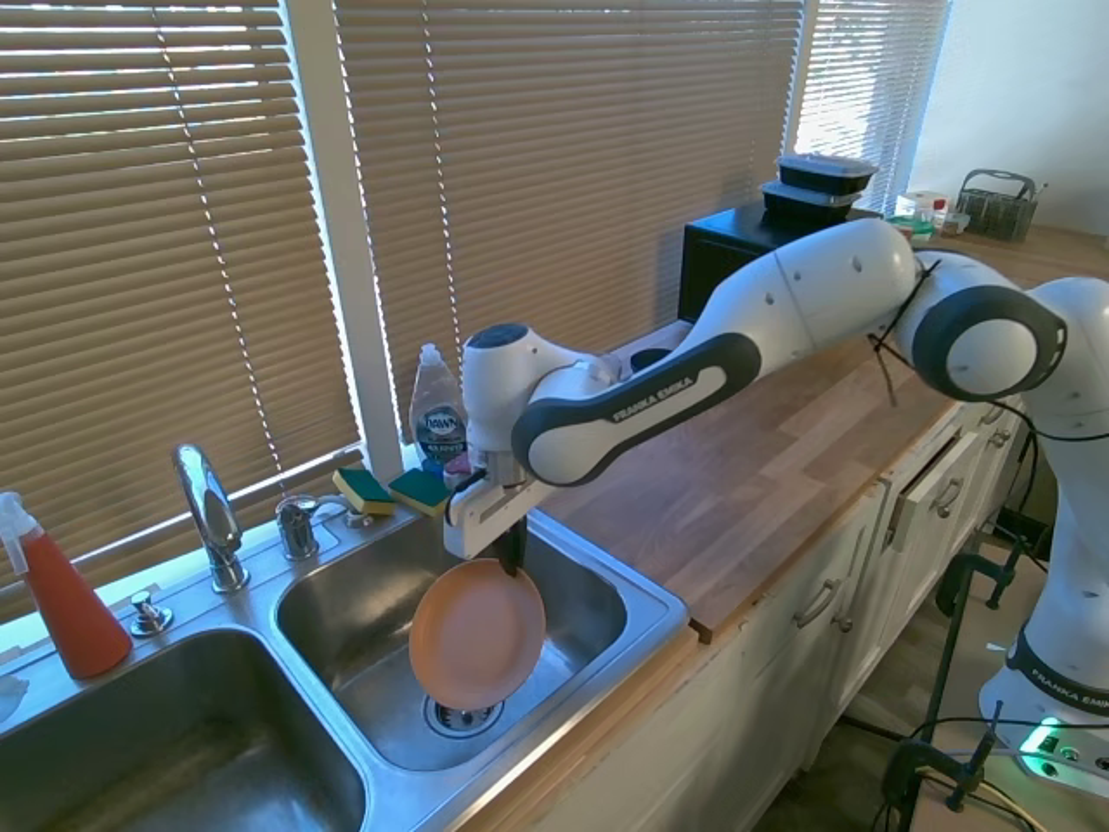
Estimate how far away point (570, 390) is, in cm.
72.1
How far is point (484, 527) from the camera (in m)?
0.831
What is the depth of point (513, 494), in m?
0.868
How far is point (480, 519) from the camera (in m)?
0.824
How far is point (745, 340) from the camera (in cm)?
65.4
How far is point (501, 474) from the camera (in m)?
0.815
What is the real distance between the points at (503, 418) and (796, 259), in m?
0.346
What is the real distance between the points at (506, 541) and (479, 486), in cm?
11.0
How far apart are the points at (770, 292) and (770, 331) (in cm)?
3.8
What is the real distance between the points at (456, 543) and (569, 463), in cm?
20.8
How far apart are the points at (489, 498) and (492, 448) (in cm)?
6.5
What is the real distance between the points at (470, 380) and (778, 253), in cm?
34.7
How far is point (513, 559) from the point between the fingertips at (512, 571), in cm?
3.5
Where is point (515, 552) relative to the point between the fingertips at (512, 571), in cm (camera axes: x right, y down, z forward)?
0.6, -3.2, -2.8
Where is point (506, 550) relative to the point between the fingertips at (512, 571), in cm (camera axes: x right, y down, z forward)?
-0.4, -3.6, -4.2
